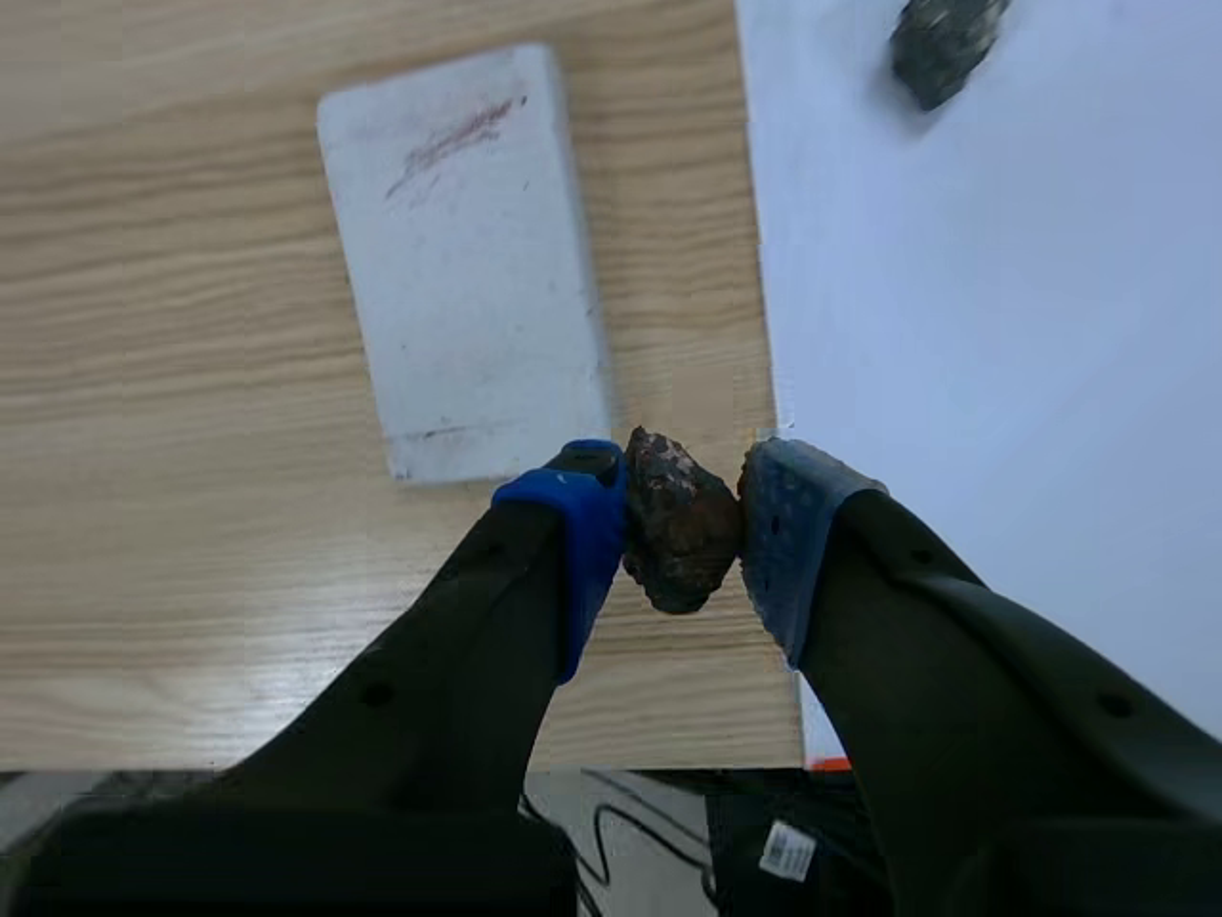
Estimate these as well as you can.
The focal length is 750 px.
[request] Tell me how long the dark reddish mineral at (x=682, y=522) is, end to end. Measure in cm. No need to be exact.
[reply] 3 cm
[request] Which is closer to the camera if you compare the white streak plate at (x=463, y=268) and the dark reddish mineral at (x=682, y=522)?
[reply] the dark reddish mineral
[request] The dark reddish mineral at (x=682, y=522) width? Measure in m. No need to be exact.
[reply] 0.02 m
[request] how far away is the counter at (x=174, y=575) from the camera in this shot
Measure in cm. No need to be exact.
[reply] 24 cm
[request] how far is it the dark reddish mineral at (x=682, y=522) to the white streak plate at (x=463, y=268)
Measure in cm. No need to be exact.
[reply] 9 cm
